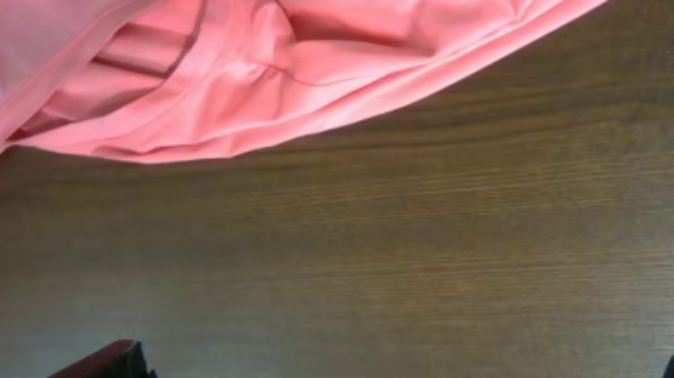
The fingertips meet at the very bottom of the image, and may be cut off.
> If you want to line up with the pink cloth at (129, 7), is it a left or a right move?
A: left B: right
A
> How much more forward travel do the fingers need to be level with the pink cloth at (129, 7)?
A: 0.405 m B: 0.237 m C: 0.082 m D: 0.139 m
B
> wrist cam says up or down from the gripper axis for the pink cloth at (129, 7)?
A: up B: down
A
